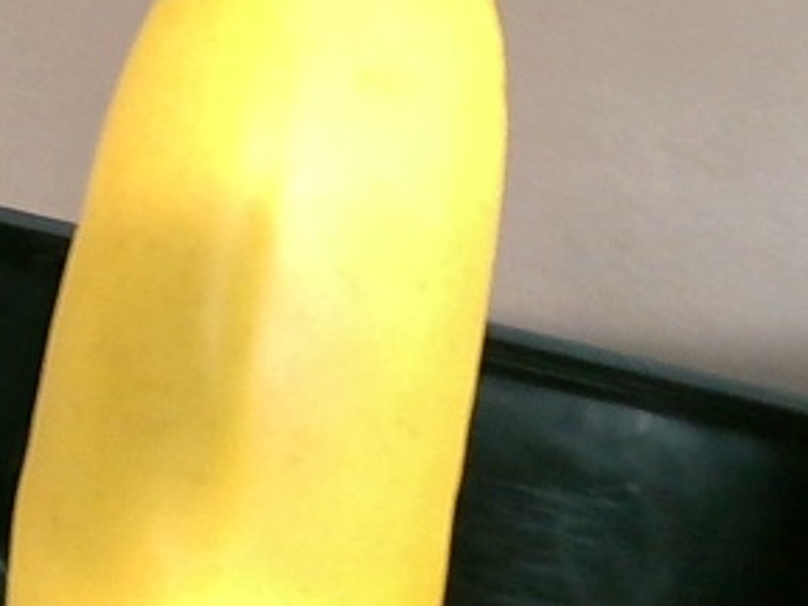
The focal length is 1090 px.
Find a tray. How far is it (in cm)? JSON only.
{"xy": [750, 503], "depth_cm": 38.7}
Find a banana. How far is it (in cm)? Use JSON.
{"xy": [259, 363], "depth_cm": 9.8}
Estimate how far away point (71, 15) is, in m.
0.385
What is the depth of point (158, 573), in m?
0.097
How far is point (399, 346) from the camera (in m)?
0.103
